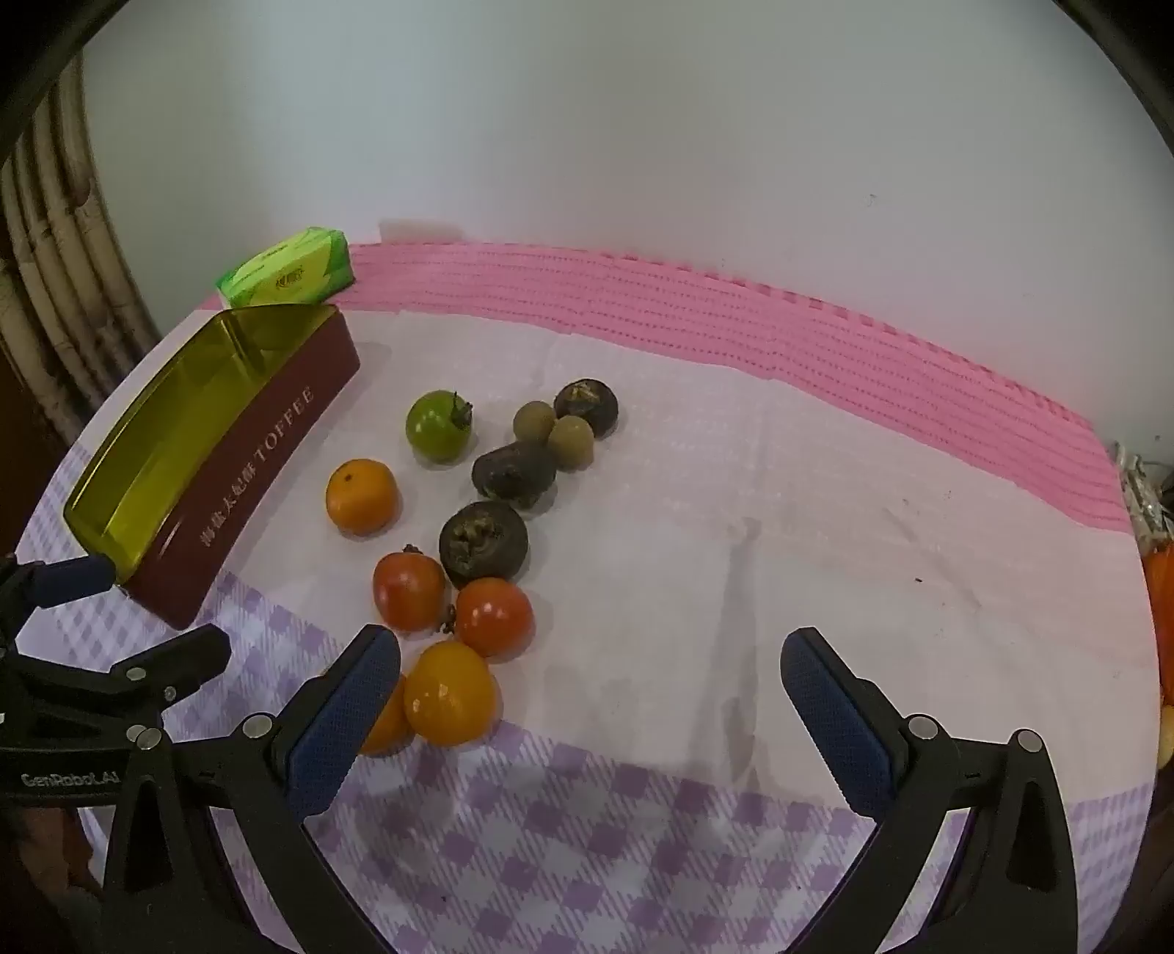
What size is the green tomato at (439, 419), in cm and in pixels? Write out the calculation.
Actual span: about 3.8 cm
Edges: (439, 390), (439, 462)
Apparent span = 462 - 390 = 72 px
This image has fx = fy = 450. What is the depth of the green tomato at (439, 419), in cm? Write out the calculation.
Distance from the camera = focal length * actual span / apparent span = 450 * 3.8 / 72 = 23.8 cm
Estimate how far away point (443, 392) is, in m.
0.230
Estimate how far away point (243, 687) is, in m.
0.158
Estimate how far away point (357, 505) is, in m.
0.197
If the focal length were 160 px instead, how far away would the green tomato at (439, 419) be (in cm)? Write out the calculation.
Distance from the camera = focal length * actual span / apparent span = 160 * 3.8 / 72 = 8.4 cm
